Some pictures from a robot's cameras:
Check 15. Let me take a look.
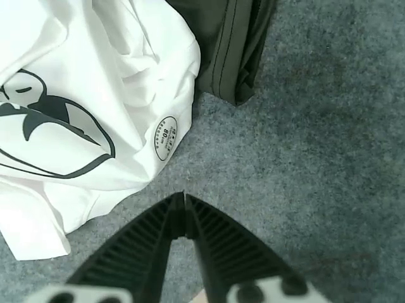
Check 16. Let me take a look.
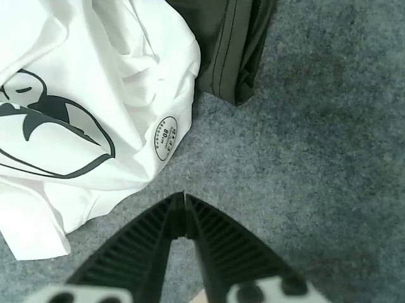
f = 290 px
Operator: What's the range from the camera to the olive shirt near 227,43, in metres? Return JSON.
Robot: {"value_m": 0.203}
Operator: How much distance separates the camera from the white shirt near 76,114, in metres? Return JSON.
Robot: {"value_m": 0.214}
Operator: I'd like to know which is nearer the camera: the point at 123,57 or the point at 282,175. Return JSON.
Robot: {"value": "point at 123,57"}
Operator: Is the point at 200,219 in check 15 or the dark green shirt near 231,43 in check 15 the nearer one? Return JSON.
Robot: {"value": "point at 200,219 in check 15"}
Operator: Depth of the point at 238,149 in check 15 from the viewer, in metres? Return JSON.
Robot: {"value_m": 0.243}
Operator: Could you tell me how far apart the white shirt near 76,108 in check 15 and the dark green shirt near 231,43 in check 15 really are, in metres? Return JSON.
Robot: {"value_m": 0.122}
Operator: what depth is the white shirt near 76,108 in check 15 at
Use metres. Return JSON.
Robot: {"value_m": 0.210}
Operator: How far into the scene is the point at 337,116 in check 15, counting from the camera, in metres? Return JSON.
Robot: {"value_m": 0.236}
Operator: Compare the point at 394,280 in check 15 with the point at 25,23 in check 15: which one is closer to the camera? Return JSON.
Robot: {"value": "point at 25,23 in check 15"}
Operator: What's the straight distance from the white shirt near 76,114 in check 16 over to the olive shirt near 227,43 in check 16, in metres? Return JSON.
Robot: {"value_m": 0.123}
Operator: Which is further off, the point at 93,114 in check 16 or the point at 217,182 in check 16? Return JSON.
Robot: {"value": "point at 217,182 in check 16"}
